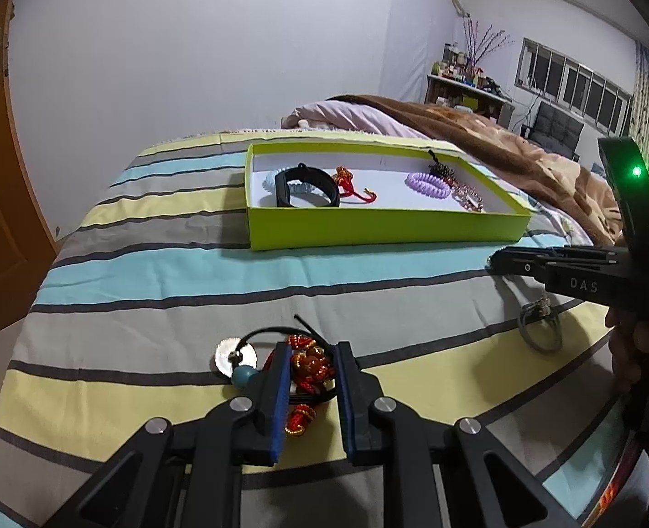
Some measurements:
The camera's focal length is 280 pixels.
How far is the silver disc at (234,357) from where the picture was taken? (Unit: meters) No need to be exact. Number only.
0.12
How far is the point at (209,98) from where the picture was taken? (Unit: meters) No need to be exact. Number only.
1.02
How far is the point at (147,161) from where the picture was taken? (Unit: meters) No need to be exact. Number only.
0.32
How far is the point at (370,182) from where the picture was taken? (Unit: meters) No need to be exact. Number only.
0.30
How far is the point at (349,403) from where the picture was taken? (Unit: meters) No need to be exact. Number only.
0.08
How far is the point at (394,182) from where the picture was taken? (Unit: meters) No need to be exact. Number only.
0.31
